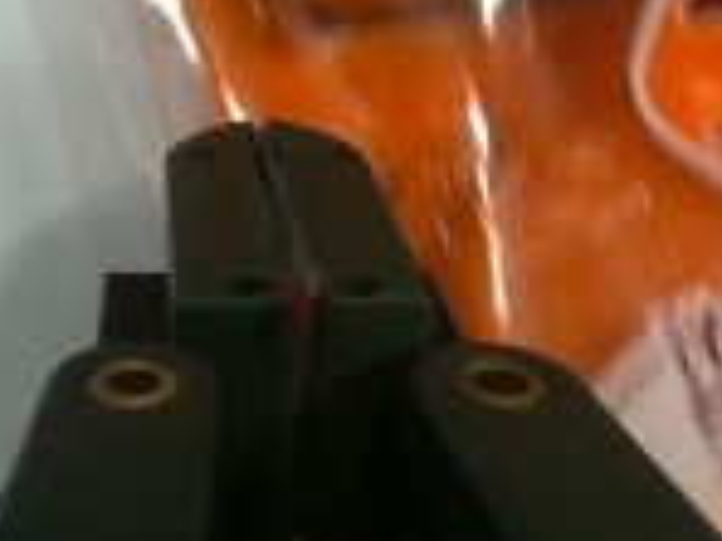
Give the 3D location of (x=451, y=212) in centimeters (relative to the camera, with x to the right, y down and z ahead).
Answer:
(0.8, -0.5, 9.9)

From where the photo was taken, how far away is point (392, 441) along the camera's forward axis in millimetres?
79

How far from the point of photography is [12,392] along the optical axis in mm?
112

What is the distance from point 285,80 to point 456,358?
0.037 metres

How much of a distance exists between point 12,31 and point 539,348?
72 mm

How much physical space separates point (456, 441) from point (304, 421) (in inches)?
0.54

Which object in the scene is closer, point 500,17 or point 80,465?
point 80,465

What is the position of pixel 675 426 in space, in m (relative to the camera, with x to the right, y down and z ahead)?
(0.026, 0.013, 0.097)

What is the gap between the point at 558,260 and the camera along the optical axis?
10.0cm

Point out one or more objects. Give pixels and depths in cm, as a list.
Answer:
- bag (685, 12): 10.9 cm

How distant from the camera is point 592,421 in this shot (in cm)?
7.3

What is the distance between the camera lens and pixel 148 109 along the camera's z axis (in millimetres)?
105

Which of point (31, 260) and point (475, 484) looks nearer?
point (475, 484)

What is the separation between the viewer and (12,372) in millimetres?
113

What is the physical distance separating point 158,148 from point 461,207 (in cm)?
3.0

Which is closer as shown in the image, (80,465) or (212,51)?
(80,465)

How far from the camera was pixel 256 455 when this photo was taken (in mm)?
79

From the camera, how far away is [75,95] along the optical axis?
0.385 ft
